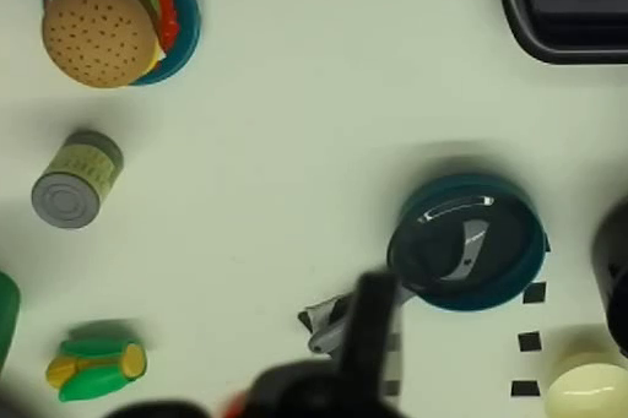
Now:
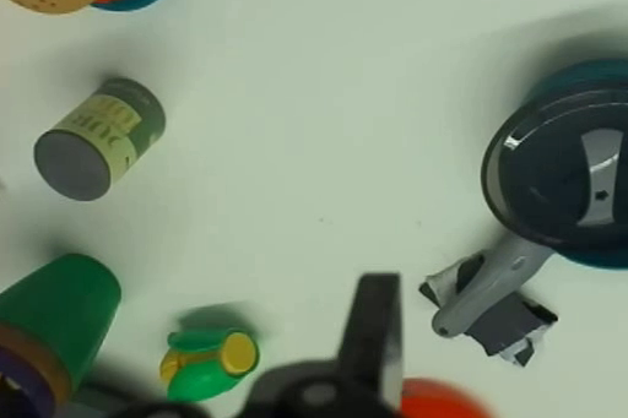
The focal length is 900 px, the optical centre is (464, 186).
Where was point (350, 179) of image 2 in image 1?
[266, 230]
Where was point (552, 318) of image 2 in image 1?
[394, 343]
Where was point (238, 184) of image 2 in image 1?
[169, 224]
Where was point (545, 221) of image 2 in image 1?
[419, 274]
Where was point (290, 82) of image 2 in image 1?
[242, 155]
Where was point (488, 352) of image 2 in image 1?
hidden
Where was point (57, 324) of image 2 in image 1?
out of view
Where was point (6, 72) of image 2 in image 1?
out of view
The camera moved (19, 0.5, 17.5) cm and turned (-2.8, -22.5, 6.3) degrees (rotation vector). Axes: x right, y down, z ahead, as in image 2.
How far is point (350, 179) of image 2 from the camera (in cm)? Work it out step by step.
Same point in image 1: (266, 230)
Lens distortion: small
Corrected for the turn = (266, 230) rotated by (2.8, 22.5, -6.3) degrees = (627, 187)
Shift in x = 627 - 350 = 277 px
Pixels from centre = 627 - 464 = 163 px
Depth = (focal length * move right - pixels from centre * move ahead) / shift = (900 * 19 - 163 * 17.5) / 277 = (17100 - 2852.5) / 277 = 14247.5 / 277 = 51.4 cm
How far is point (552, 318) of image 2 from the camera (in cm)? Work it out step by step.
Same point in image 1: (394, 343)
Lens distortion: small
Corrected for the turn = (394, 343) rotated by (2.8, 22.5, -6.3) degrees = (772, 291)
Shift in x = 772 - 552 = 220 px
Pixels from centre = 772 - 464 = 308 px
Depth = (focal length * move right - pixels from centre * move ahead) / shift = (900 * 19 - 308 * 17.5) / 220 = (17100 - 5390) / 220 = 11710 / 220 = 53.2 cm
